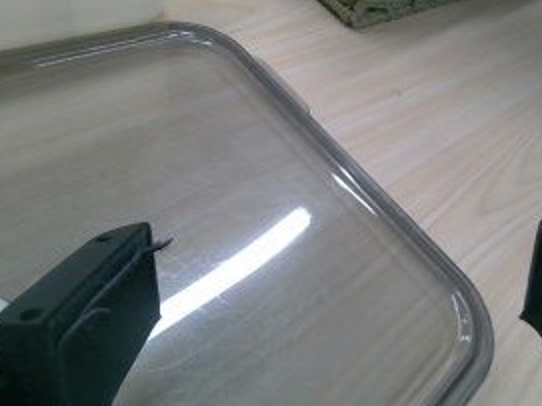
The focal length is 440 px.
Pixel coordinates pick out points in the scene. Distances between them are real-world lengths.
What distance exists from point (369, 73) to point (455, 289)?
0.430 ft

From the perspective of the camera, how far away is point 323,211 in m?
0.178

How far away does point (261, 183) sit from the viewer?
178 millimetres

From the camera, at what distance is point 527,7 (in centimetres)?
35.9

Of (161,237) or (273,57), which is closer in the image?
(161,237)

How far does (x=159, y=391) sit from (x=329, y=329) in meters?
0.058

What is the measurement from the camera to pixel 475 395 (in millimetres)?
147

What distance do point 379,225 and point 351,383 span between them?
68 mm

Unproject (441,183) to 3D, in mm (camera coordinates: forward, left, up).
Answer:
(207, -83, 10)

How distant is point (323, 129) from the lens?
202 mm

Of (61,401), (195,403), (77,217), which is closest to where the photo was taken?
(61,401)

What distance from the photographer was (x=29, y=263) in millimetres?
138

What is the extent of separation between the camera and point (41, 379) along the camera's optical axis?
2.35 inches

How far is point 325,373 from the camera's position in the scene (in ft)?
0.460

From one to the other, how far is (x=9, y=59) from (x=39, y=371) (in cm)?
16.0

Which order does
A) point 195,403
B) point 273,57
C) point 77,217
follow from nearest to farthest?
1. point 195,403
2. point 77,217
3. point 273,57

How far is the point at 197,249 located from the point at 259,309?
1.19 inches

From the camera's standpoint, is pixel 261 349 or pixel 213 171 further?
pixel 213 171

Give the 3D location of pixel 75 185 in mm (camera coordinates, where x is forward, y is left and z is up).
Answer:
(157, 68, 6)

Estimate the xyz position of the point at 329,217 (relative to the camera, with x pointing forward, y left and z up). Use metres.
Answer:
(0.177, -0.024, -0.006)

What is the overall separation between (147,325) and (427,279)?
120 millimetres

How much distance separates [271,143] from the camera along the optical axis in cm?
19.2

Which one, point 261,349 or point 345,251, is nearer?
point 261,349
